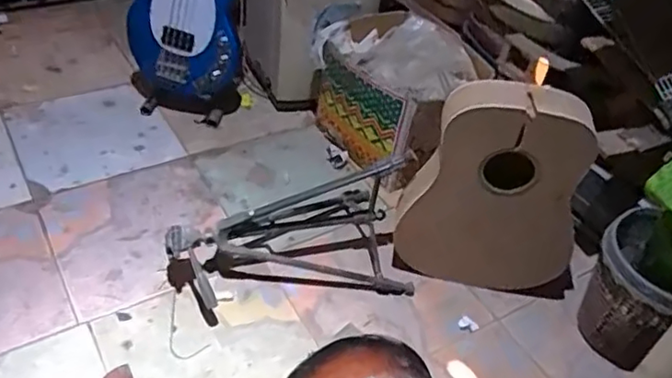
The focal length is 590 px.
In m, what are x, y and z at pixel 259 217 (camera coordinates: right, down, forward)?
(-0.168, 0.061, 1.300)

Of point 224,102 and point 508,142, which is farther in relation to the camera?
point 224,102

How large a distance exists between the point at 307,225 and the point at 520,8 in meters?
0.773

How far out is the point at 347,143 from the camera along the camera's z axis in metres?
1.629

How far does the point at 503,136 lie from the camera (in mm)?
1129

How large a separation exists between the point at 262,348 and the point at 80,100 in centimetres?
98.6

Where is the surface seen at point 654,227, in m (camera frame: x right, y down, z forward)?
(0.670, 0.081, 1.252)

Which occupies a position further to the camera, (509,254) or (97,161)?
(97,161)

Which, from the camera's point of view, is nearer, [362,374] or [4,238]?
[362,374]

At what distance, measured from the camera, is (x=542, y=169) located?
1.167 metres

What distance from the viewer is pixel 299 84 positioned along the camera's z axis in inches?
67.74

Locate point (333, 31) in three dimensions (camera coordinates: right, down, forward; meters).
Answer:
(-0.006, -0.424, 1.605)

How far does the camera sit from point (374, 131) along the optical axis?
154.5cm

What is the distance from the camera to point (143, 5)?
1724mm

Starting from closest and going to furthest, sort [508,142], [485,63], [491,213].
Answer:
1. [508,142]
2. [491,213]
3. [485,63]

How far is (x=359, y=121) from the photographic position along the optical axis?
1.555 m

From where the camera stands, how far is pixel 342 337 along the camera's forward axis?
49.69 inches

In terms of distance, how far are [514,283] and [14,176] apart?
49.83 inches

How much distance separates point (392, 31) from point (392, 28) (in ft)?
0.057

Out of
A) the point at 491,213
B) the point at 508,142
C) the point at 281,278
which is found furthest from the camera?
the point at 281,278

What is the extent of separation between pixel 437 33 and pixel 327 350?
2.941 ft

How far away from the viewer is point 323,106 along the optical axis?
5.407ft

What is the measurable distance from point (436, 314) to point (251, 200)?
0.567 meters
